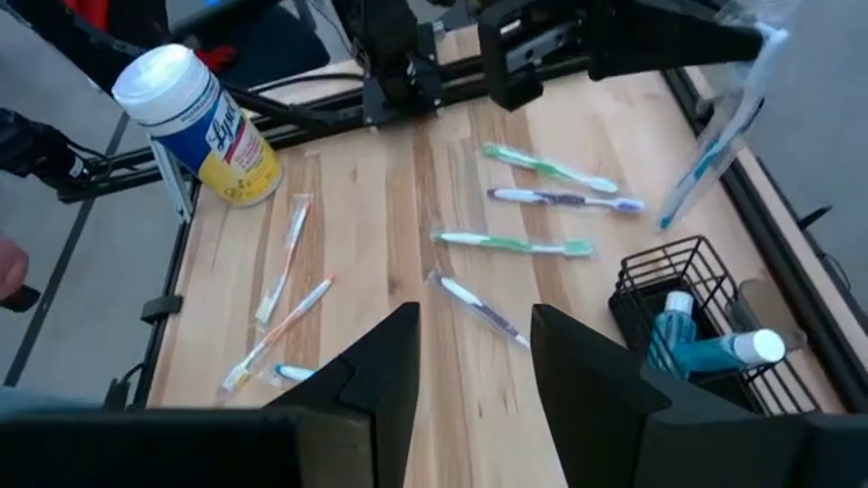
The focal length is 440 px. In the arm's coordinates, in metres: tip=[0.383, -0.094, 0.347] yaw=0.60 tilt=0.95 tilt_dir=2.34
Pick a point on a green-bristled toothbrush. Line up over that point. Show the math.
Green-bristled toothbrush: pixel (577, 248)
Spot straight below the gripper: (534, 470)
Offset right in the image ≈ 0.075 m
Offset up in the image ≈ 0.224 m
Image right, in the arm's axes = (cos(yaw), sin(yaw)) = (cos(0.60), sin(0.60)) = (0.825, 0.565)
Image up, in the arm's axes = (-sin(yaw), cos(yaw)) = (-0.565, 0.825)
Move = offset right × image right + offset up × image up = 0.075 × (0.825, 0.565) + 0.224 × (-0.565, 0.825) = (-0.065, 0.227) m
New position = tip + move = (0.383, -0.094) + (-0.065, 0.227) = (0.318, 0.133) m
Length of the move = √((-0.065)² + 0.227²) = 0.236 m
Already lined up (within 0.02 m)? 0.236 ≥ 0.02, so no
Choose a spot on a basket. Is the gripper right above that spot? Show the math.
Basket: pixel (685, 271)
Spot straight below the gripper: (534, 470)
Offset right in the image ≈ 0.168 m
Offset up in the image ≈ 0.169 m
Image right, in the arm's axes = (cos(yaw), sin(yaw)) = (cos(0.60), sin(0.60)) = (0.825, 0.565)
Image up, in the arm's axes = (-sin(yaw), cos(yaw)) = (-0.565, 0.825)
Move = offset right × image right + offset up × image up = 0.168 × (0.825, 0.565) + 0.169 × (-0.565, 0.825) = (0.043, 0.234) m
New position = tip + move = (0.383, -0.094) + (0.043, 0.234) = (0.426, 0.140) m
Length of the move = √(0.043² + 0.234²) = 0.238 m
Lined up (within 0.02 m)? 0.238 ≥ 0.02, so no
